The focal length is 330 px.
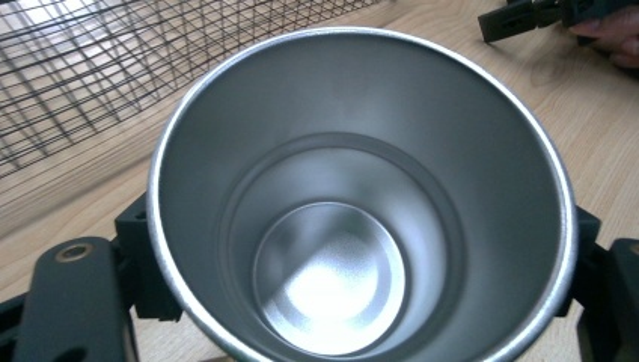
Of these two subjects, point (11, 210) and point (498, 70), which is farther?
point (498, 70)

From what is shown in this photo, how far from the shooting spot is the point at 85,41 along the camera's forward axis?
239 millimetres

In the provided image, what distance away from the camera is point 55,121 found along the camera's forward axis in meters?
0.187

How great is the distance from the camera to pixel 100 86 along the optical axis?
0.213 m

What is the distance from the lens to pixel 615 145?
0.226 m

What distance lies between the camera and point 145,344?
0.448 ft

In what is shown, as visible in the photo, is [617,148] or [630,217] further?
[617,148]

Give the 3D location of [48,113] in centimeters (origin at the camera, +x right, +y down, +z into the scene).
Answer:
(-16.3, -4.1, 19.5)

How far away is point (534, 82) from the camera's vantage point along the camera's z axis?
0.259m

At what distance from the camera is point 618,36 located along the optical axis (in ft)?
0.822

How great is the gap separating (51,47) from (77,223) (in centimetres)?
15.2

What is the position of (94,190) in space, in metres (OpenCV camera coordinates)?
(-0.120, 0.005, 0.173)

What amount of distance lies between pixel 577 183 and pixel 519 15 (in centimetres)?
14.0

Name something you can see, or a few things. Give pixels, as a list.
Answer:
- shiny steel cup [362, 204]

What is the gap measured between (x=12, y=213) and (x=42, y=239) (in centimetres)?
2.4

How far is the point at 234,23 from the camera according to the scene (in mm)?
263

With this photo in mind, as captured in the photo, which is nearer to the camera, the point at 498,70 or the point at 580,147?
the point at 580,147
